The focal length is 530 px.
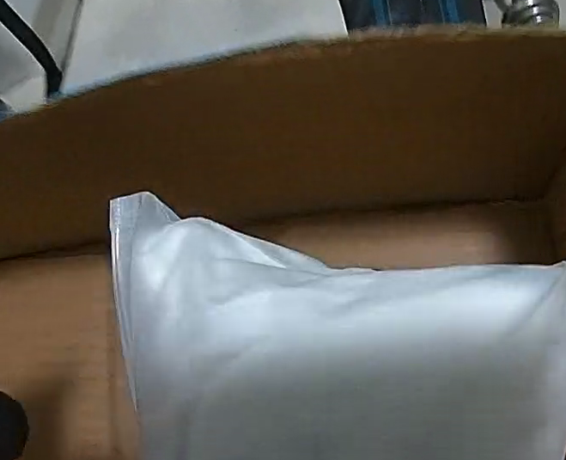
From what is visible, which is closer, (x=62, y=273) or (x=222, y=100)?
(x=222, y=100)

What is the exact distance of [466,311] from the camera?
3.14 inches

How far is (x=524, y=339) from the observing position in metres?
0.075

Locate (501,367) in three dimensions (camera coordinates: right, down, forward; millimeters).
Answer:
(34, 21, 75)

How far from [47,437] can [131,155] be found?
151mm

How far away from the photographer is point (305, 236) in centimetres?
22.9

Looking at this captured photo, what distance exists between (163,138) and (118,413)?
0.132 metres

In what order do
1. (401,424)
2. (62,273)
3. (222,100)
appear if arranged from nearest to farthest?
(401,424), (222,100), (62,273)

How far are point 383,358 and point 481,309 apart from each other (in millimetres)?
18

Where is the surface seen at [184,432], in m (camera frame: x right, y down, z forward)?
(-0.018, 0.035, 0.087)

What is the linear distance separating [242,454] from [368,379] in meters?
0.025

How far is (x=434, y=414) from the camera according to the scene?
0.251 ft

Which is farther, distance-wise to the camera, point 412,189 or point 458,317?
point 412,189

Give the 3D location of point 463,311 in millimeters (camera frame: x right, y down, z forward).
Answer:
(29, 12, 80)

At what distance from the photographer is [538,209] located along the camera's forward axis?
0.674 ft

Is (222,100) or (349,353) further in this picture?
(222,100)

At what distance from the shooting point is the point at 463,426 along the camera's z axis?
0.246 ft

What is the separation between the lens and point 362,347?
0.268ft

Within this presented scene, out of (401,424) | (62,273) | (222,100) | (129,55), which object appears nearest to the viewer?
(401,424)

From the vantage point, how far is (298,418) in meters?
0.082

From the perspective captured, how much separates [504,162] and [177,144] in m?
0.119

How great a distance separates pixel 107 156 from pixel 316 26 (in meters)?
0.544

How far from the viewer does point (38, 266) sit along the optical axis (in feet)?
0.855
